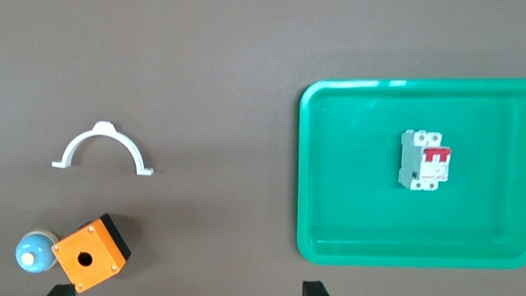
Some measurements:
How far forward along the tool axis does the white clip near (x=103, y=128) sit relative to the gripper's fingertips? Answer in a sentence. For the fingertips to be even with the white clip near (x=103, y=128), the arm must advance 0.409 m.
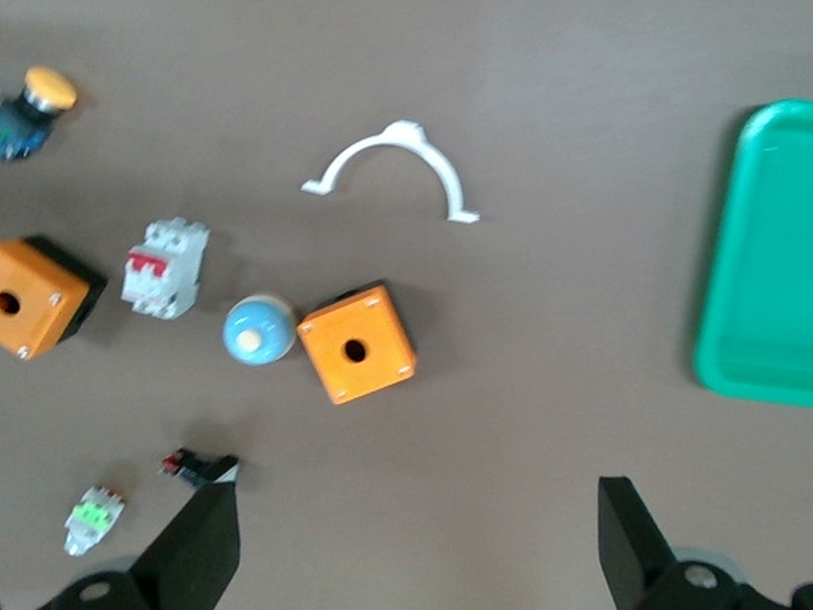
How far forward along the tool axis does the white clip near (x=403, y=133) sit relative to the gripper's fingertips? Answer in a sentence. For the fingertips to be even with the white clip near (x=403, y=133), the arm must advance 0.378 m.
